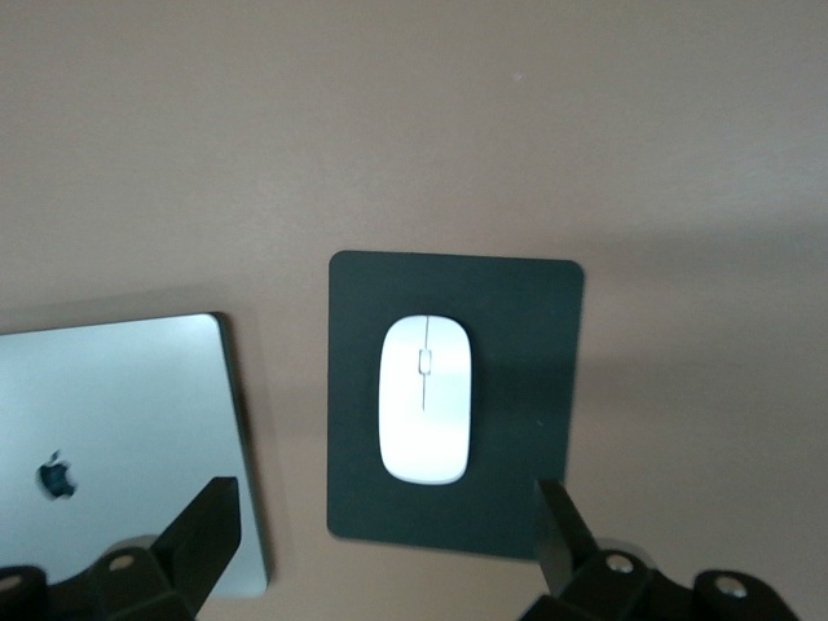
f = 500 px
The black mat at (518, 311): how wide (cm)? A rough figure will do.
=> 16 centimeters
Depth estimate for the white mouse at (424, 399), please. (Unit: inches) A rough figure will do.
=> 12 inches
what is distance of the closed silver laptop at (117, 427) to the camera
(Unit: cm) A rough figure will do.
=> 36 centimeters
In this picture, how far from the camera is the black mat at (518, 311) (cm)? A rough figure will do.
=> 32 centimeters
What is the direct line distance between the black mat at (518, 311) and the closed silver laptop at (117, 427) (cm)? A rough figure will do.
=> 29 centimeters
